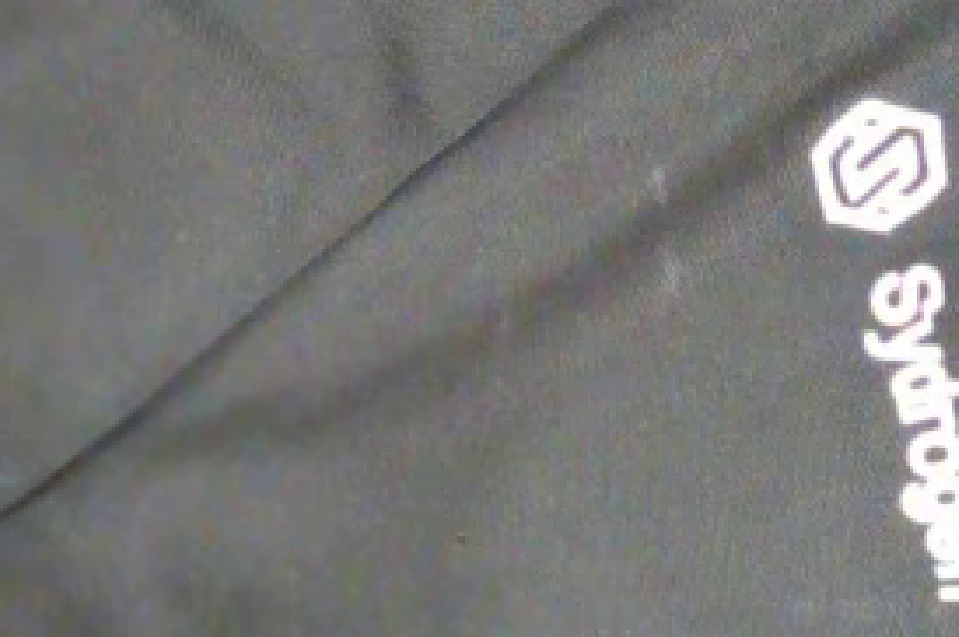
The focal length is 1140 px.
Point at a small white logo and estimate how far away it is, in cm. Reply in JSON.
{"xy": [880, 155], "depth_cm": 19.4}
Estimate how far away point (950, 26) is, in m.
0.187
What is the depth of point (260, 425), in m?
0.229
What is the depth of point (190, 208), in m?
0.218
